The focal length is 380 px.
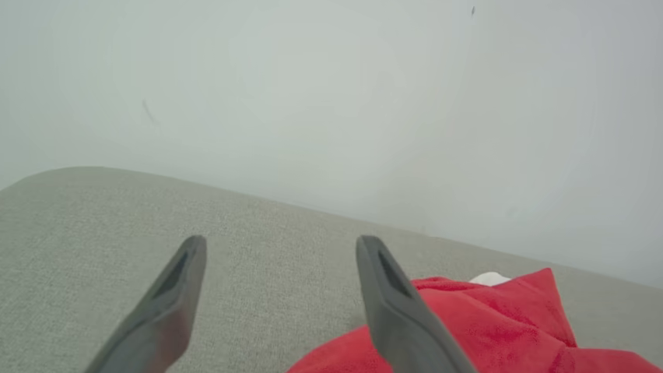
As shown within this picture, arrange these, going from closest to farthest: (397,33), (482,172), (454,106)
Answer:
1. (397,33)
2. (454,106)
3. (482,172)

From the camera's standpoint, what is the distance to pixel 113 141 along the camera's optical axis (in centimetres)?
50.4

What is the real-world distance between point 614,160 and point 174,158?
0.607 meters

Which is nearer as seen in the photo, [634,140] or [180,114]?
[180,114]

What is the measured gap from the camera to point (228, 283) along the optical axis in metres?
0.255

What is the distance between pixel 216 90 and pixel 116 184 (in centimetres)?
19.3

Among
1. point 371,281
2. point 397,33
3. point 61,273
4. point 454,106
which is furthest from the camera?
point 454,106

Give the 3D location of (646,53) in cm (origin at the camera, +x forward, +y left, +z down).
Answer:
(50.5, -37.8, -16.0)

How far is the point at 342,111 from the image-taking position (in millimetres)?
509

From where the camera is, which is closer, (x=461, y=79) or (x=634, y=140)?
(x=461, y=79)

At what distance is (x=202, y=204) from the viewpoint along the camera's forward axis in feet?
1.147

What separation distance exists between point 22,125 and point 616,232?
88.8 cm

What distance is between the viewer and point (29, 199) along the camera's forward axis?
0.976ft

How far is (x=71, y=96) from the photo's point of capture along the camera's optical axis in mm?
473

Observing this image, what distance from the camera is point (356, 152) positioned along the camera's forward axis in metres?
0.535

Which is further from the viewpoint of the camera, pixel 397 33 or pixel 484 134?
pixel 484 134

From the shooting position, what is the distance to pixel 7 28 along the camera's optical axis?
1.416ft

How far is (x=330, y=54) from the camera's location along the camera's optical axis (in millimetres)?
478

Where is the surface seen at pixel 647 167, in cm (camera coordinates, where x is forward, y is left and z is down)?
(57.4, -43.4, -2.5)

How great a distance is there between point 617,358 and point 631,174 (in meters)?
0.478

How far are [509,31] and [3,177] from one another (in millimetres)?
730

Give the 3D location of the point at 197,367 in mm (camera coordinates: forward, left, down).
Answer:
(192, 72, 98)

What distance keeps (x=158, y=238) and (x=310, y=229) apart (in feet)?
0.456
